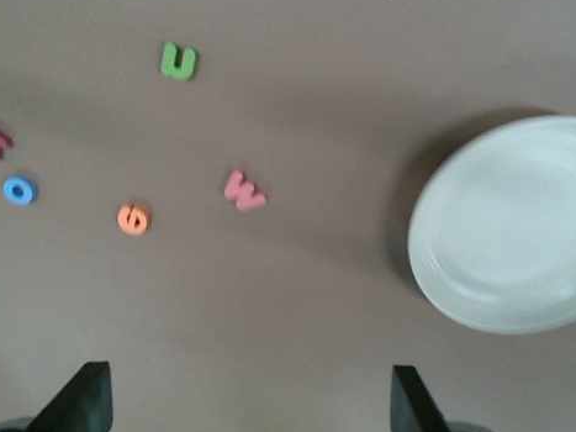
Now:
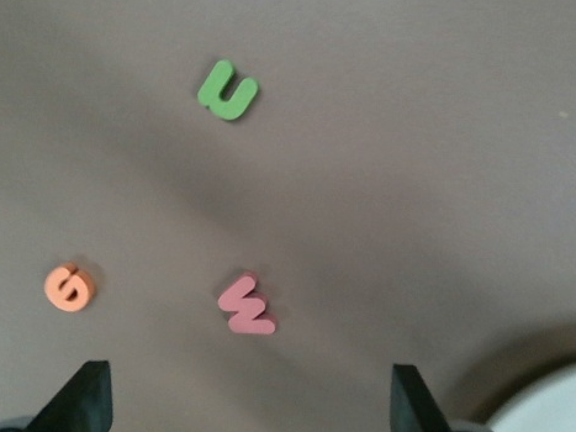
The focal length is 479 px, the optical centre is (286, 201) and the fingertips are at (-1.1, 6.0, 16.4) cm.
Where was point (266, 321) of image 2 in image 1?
[259, 197]
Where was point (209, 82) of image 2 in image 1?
[164, 59]
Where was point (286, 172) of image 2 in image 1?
[234, 98]
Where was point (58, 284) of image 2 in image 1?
[126, 219]
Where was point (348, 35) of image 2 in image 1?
out of view
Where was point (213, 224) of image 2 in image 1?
[203, 146]
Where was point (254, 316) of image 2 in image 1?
[250, 196]
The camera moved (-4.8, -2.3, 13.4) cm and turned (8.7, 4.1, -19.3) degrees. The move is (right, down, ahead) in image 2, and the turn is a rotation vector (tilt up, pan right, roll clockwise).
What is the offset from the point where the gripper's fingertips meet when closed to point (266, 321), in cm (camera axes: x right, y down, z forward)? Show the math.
Same point in image 1: (259, 197)
Lens distortion: small
Without the rotation = (259, 197) rotated by (-8.7, -4.1, 19.3) degrees = (215, 254)
Shift in y = 254 − 321 = -67 px
Pixels from centre = 254 − 201 = 53 px
Depth = (focal length × move down − pixels from centre × move ahead) / shift = (479 × (-2.3) − 53 × 13.4) / (-67) = (-1101.7 − 710.2) / (-67) = -1811.9 / (-67) = 27.0 cm
Right of the camera = (x − centre x) × depth / focal length = (266 − 286) × 27.0 / 479 = -1.1 cm
Down from the camera = (y − centre y) × depth / focal length = (321 − 201) × 27.0 / 479 = 6.8 cm
Offset = (right, down, depth) − fingertips = (-1.1, 6.8, 27.0) − (-1.1, 6.0, 16.4) = (0.0, 0.8, 10.6) cm
If I closed now, would that point be between the fingertips? no
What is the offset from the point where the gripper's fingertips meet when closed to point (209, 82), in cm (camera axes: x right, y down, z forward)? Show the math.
Same point in image 1: (164, 59)
Lens distortion: small
Without the rotation = (164, 59) rotated by (-8.7, -4.1, 19.3) degrees = (174, 95)
Shift in x = 174 − 209 = -35 px
Pixels from centre = 174 − 286 = -112 px
Depth = (focal length × move right − pixels from centre × move ahead) / shift = (479 × (-4.8) − (-112) × 13.4) / (-35) = (-2299.2 − (-1500.8)) / (-35) = -798.4 / (-35) = 22.8 cm
Right of the camera = (x − centre x) × depth / focal length = (209 − 286) × 22.8 / 479 = -3.7 cm
Down from the camera = (y − centre y) × depth / focal length = (82 − 201) × 22.8 / 479 = -5.7 cm
Offset = (right, down, depth) − fingertips = (-3.7, -5.7, 22.8) − (-1.1, 6.0, 16.4) = (-2.6, -11.7, 6.4) cm
If I closed now, would that point be between the fingertips? no
